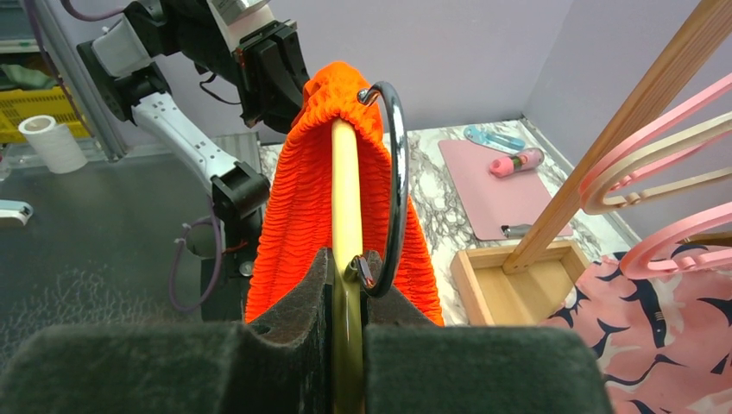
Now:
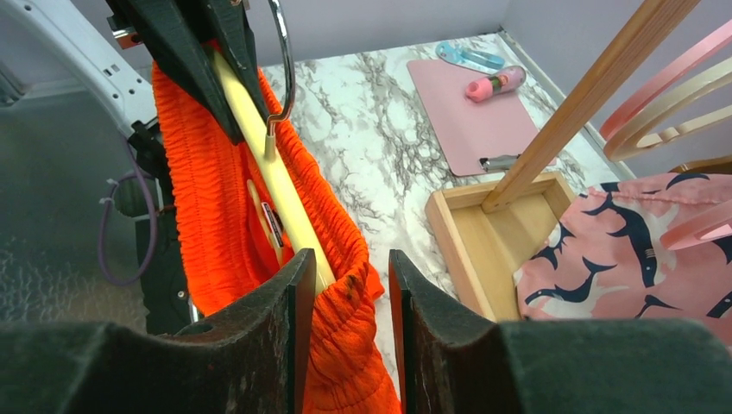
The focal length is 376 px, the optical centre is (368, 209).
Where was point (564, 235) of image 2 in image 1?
[579, 297]
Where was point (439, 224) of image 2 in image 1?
[463, 280]
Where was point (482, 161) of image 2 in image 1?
[504, 228]
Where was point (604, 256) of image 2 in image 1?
[618, 319]
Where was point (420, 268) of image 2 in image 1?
[445, 318]
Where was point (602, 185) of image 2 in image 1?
[615, 254]
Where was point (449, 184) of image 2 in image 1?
[472, 246]
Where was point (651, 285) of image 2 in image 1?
[661, 345]
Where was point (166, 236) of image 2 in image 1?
[225, 274]
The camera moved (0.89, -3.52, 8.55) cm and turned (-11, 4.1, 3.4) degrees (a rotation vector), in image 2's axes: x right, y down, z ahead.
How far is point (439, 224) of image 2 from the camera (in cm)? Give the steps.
In image 1: (463, 280)
Lens distortion: small
With the camera's turn undone = (463, 280) rotated by (11, -4.1, -3.4) degrees = (435, 202)
Shift in y = 202 - 224 = -22 px
Pixels from centre = 202 - 209 = -7 px
Depth = (focal length * move down - pixels from centre * move ahead) / shift = (376 * (-3.52) - (-7) * 8.55) / (-22) = (-1323.52 - (-59.85)) / (-22) = -1263.67 / (-22) = 57.4 cm
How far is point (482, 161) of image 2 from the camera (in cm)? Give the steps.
In image 1: (504, 228)
Lens distortion: small
With the camera's turn undone = (504, 228) rotated by (11, -4.1, -3.4) degrees = (474, 149)
Shift in y = 149 - 161 = -12 px
Pixels from centre = 149 - 209 = -60 px
Depth = (focal length * move down - pixels from centre * move ahead) / shift = (376 * (-3.52) - (-60) * 8.55) / (-12) = (-1323.52 - (-513)) / (-12) = -810.52 / (-12) = 67.5 cm
